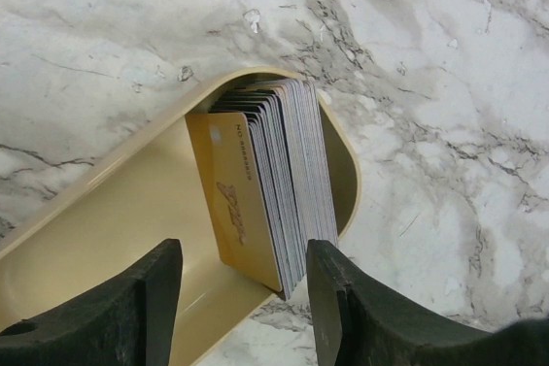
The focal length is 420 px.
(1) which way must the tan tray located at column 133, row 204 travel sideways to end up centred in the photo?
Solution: Right
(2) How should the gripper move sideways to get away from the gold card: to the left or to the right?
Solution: Right
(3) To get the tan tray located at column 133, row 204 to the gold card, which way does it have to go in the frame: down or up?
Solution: Up
